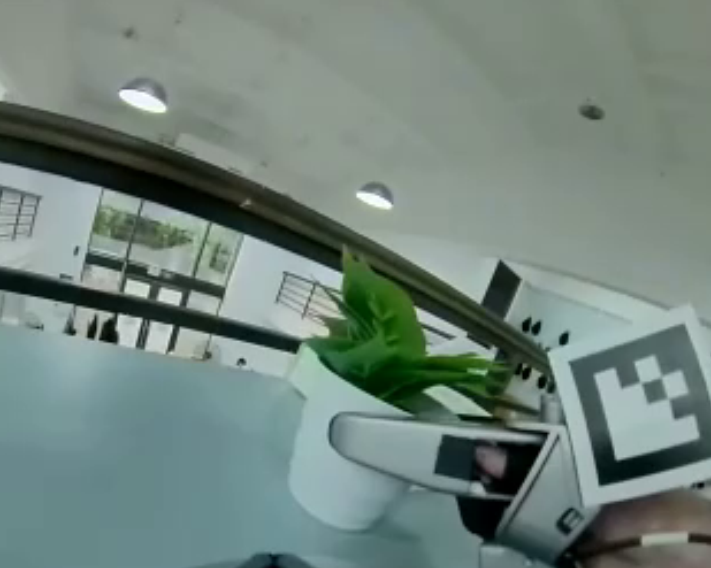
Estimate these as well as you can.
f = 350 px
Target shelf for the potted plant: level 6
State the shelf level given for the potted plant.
Level 6
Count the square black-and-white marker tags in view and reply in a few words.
One marker tag
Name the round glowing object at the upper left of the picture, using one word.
Lamp
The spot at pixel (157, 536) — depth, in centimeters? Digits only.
12.6
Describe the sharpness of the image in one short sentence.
The image is somewhat soft and blurry, with little fine detail.
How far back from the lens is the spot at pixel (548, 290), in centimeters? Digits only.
566.4
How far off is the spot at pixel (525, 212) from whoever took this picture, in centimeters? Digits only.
448.6
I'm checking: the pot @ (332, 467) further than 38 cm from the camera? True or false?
false
